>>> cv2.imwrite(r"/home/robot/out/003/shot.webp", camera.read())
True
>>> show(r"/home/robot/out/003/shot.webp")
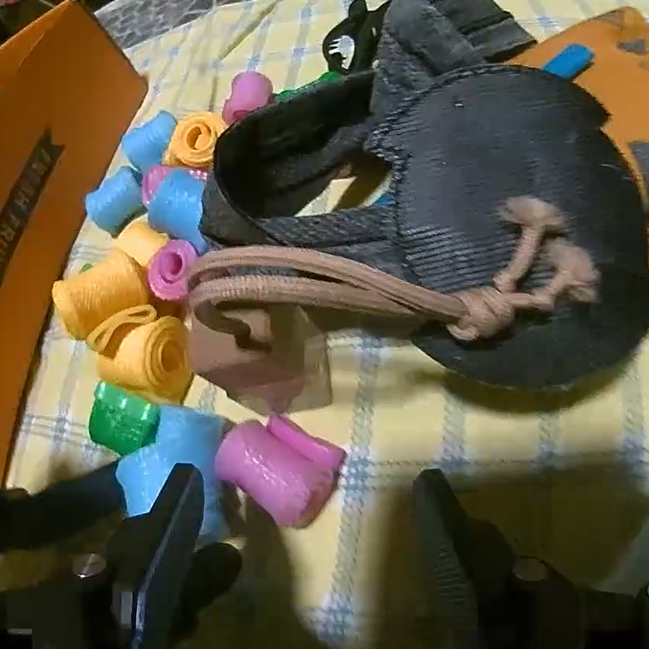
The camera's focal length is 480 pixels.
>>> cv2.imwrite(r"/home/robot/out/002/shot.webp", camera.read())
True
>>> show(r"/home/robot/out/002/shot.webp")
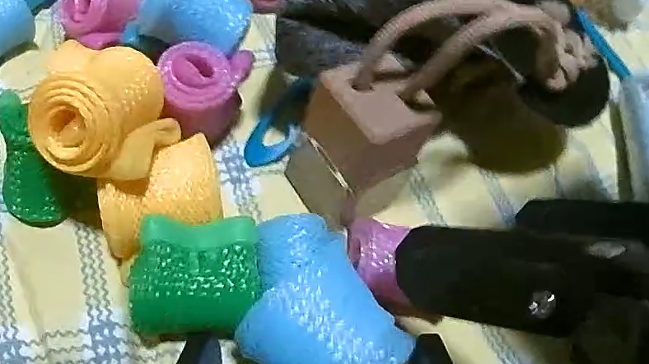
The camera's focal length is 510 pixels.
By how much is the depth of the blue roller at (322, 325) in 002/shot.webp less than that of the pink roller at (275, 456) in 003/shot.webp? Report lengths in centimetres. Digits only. 3.2
